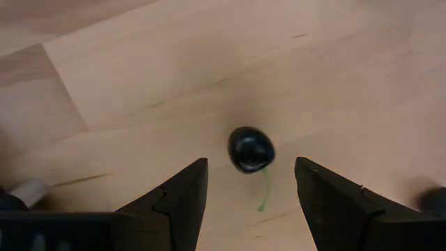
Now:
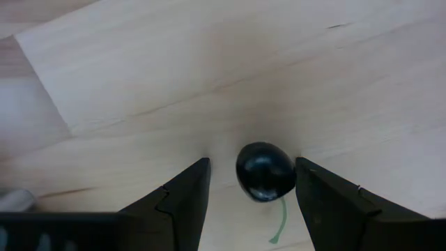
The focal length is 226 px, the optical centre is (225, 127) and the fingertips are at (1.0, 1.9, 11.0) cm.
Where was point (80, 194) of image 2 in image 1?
[90, 182]
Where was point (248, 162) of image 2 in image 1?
[238, 142]
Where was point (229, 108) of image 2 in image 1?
[216, 102]
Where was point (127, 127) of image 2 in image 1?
[133, 120]
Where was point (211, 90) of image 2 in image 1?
[201, 88]
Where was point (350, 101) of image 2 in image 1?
[312, 93]
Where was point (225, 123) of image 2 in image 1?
[213, 114]
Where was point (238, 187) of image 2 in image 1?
[230, 165]
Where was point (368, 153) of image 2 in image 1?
[328, 134]
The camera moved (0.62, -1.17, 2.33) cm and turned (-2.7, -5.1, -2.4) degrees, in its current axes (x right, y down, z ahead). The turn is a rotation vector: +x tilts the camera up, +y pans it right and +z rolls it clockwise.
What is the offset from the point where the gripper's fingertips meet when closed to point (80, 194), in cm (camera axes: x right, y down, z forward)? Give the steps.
In image 1: (90, 182)
Lens distortion: small
Without the rotation = (90, 182) rotated by (2.7, 5.1, 2.4) degrees = (115, 164)
Parallax in x = 115 - 80 = 35 px
Pixels from centre = 115 - 225 = -110 px
Depth = (focal length * move right - pixels from centre * move ahead) / parallax = (226 * 0.62 - (-110) * 2.33) / 35 = (140.12 - (-256.3)) / 35 = 396.42 / 35 = 11.3 cm
Right of the camera = (x - centre x) * depth / focal length = (80 - 225) * 11.3 / 226 = -7.2 cm
Down from the camera = (y - centre y) * depth / focal length = (194 - 127) * 11.3 / 226 = 3.4 cm
Offset = (right, down, depth) - fingertips = (-7.2, 3.4, 11.3) - (1.0, 1.9, 11.0) = (-8.2, 1.5, 0.3) cm
Between the fingers? no
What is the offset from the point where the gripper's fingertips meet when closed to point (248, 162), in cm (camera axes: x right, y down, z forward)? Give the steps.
In image 1: (238, 142)
Lens distortion: small
Without the rotation = (238, 142) rotated by (2.7, 5.1, 2.4) degrees = (258, 132)
Parallax in y = 132 - 162 = -30 px
Pixels from centre = 132 - 127 = 5 px
Depth = (focal length * move down - pixels from centre * move ahead) / parallax = (226 * (-1.17) - 5 * 2.33) / (-30) = (-264.42 - 11.65) / (-30) = -276.07 / (-30) = 9.2 cm
Right of the camera = (x - centre x) * depth / focal length = (248 - 225) * 9.2 / 226 = 0.9 cm
Down from the camera = (y - centre y) * depth / focal length = (162 - 127) * 9.2 / 226 = 1.4 cm
Offset = (right, down, depth) - fingertips = (0.9, 1.4, 9.2) - (1.0, 1.9, 11.0) = (-0.1, -0.5, -1.8) cm
Between the fingers? maybe
